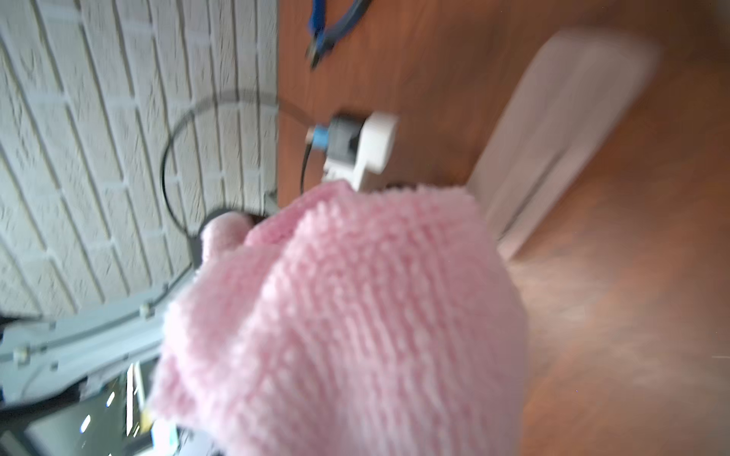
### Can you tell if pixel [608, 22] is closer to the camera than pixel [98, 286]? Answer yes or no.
Yes

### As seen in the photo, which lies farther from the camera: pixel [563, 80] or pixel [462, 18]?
As for pixel [563, 80] and pixel [462, 18], the farther away is pixel [462, 18].

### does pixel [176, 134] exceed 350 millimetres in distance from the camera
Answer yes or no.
Yes

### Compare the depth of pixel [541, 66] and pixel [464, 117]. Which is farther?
Out of pixel [541, 66] and pixel [464, 117], the one further from the camera is pixel [464, 117].

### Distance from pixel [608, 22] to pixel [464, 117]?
A straight line from pixel [464, 117] to pixel [608, 22] would be 99 millimetres long.

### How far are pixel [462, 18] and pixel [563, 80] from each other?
In the real scene, pixel [462, 18] and pixel [563, 80] are separated by 101 millimetres, point to point.

